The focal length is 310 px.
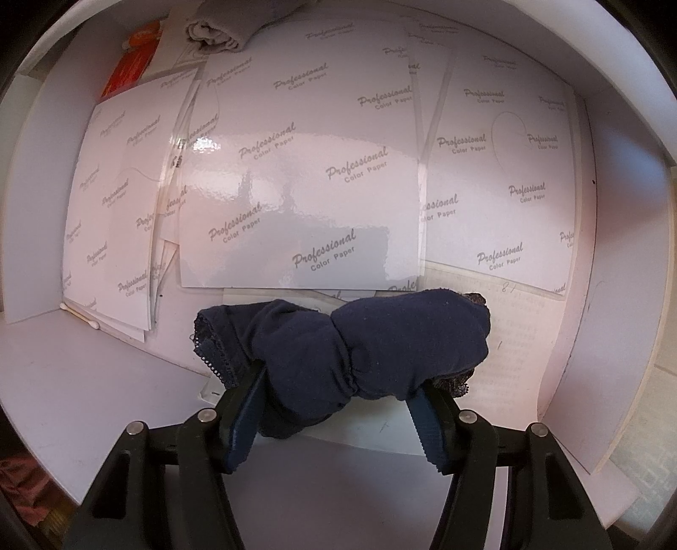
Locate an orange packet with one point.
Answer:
(130, 63)

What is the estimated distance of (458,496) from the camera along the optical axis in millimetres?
45

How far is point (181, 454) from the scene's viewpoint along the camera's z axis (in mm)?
53

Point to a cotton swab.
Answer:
[80,313]

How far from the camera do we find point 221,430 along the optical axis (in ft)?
0.209

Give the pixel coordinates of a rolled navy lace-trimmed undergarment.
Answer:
[360,343]

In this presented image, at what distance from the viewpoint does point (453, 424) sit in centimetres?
6.8

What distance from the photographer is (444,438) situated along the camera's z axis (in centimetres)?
6.4

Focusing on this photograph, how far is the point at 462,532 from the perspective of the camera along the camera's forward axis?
3.7 centimetres

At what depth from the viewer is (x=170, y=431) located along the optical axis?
0.202ft

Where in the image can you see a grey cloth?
(220, 33)

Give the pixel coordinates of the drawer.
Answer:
[55, 372]

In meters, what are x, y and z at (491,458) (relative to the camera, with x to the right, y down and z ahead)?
(0.032, 0.036, 0.054)

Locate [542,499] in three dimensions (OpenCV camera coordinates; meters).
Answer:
(0.042, 0.043, 0.042)

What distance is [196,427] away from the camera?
0.062 metres
